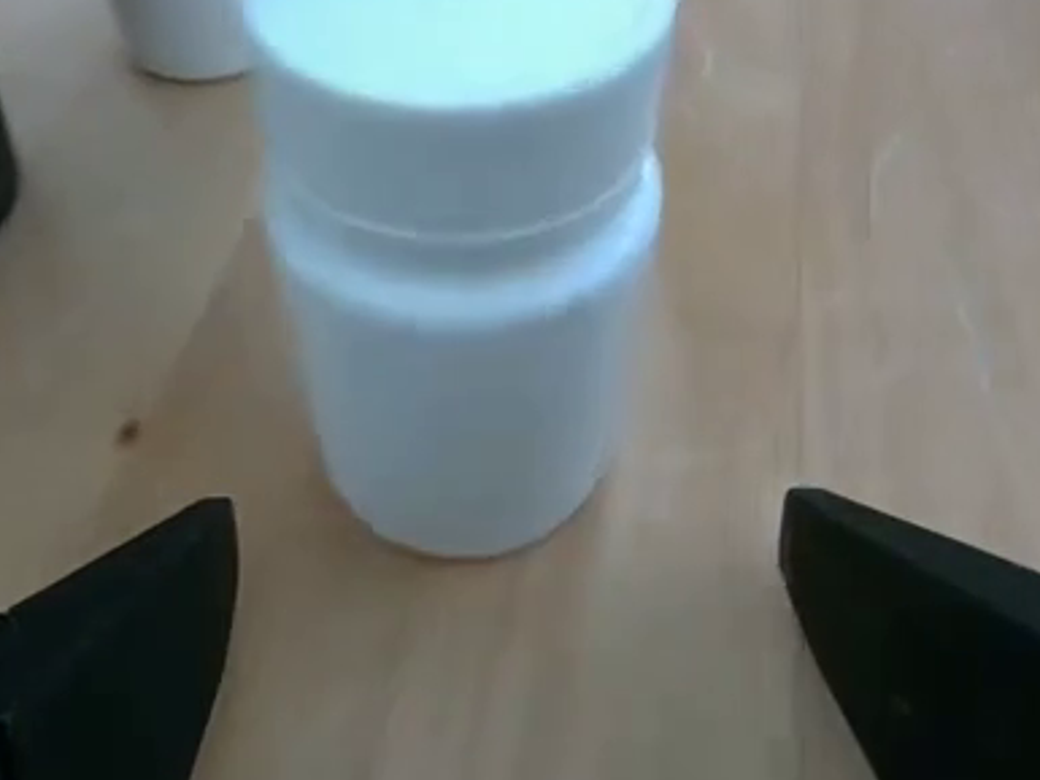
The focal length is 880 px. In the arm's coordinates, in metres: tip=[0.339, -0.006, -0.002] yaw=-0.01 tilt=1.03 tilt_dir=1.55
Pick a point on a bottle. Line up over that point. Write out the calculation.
Bottle: at (457, 228)
Where the gripper would land: (504, 521)
Error right in the image ≈ -0.007 m
Error up in the image ≈ -0.001 m
Image right, in the arm's axes = (cos(yaw), sin(yaw)) = (cos(-0.01), sin(-0.01)) = (1.000, -0.010)
Image up, in the arm's axes = (-sin(yaw), cos(yaw)) = (0.010, 1.000)
Move = error right · image right + error up · image up = -0.007 · (1.000, -0.010) + (-0.001) · (0.010, 1.000) = (-0.007, -0.001) m
Goal = tip + move = (0.339, -0.006) + (-0.007, -0.001) = (0.332, -0.007) m
Distance to move = √((-0.007)² + (-0.001)²) = 0.007 m
Lined up before moving (within 0.02 m)? 0.007 < 0.02, so yes
